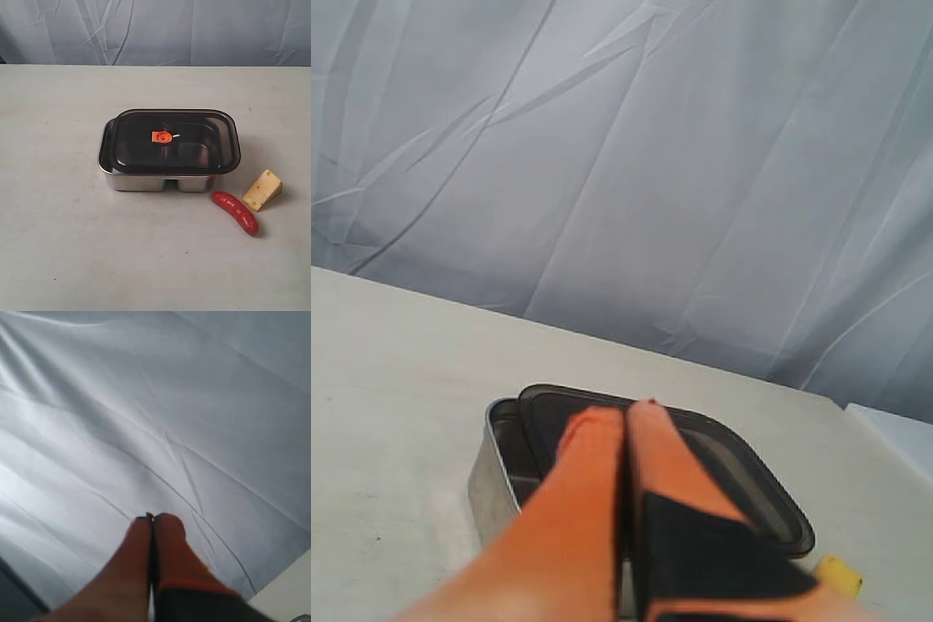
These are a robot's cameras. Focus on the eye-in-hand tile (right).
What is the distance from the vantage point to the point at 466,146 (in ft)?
2.343

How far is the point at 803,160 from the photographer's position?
872 millimetres

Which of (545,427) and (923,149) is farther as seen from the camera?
(923,149)

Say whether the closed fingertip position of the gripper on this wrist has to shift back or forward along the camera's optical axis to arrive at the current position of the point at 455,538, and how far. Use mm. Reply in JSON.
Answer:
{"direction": "forward", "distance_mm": 291}

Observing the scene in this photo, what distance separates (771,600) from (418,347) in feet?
1.868

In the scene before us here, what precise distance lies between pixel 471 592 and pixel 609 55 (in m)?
0.733

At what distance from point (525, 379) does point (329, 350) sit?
0.613ft

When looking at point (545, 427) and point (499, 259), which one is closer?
point (545, 427)

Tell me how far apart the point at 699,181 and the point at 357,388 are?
0.513m

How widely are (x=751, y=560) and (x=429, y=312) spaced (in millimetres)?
636

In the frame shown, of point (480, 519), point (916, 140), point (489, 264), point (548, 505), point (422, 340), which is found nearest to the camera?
point (548, 505)

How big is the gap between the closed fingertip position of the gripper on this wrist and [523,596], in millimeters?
59

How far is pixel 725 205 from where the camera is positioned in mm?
866

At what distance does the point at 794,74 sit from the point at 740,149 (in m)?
0.113

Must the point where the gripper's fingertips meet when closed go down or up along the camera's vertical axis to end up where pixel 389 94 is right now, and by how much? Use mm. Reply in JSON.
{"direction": "up", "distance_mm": 254}

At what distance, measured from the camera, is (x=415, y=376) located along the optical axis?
0.549 m

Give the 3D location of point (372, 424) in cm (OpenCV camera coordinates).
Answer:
(-18.1, 8.2, 46.9)

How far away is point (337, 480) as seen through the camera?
408 millimetres

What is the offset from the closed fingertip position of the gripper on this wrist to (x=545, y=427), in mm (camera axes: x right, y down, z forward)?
(-54, 55, 326)

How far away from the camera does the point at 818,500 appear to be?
2.334 feet

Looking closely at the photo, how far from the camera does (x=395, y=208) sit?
2.355 feet

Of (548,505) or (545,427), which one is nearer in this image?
(548,505)

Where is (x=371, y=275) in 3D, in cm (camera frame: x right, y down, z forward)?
(-29.2, -4.2, 74.3)

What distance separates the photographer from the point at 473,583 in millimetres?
66

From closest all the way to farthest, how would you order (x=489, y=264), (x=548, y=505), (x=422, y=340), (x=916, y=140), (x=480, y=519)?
(x=548, y=505)
(x=480, y=519)
(x=422, y=340)
(x=489, y=264)
(x=916, y=140)

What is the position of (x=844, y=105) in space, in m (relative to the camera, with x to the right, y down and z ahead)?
(0.298, -0.276, 0.852)

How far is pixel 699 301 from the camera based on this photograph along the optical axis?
0.929 m
